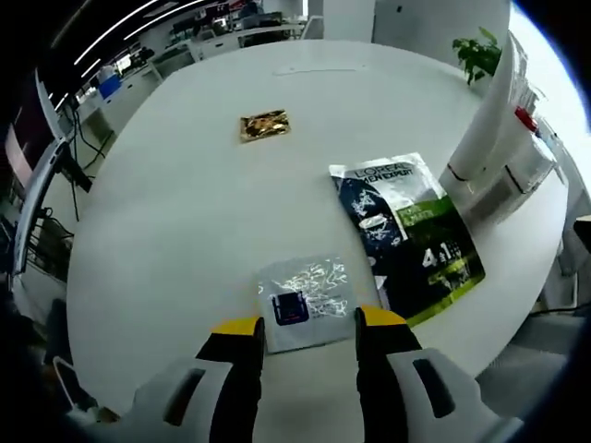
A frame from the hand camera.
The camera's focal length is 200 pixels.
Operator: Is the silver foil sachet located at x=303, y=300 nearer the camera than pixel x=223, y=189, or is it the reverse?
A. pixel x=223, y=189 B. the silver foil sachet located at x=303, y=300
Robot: B
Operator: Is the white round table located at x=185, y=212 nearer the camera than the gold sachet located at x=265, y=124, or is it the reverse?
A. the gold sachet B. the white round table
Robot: B
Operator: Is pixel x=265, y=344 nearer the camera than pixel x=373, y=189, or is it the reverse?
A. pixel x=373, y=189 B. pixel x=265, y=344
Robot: B
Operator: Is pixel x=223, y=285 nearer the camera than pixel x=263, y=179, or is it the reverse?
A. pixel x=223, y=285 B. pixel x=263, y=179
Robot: A
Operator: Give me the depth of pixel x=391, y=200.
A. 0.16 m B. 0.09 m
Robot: A
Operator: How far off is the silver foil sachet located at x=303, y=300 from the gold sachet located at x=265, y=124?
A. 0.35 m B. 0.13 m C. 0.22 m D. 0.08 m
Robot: C
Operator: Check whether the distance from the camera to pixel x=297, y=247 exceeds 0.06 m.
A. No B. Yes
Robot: B
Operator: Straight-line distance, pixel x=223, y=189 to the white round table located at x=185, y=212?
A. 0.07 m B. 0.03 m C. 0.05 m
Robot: C
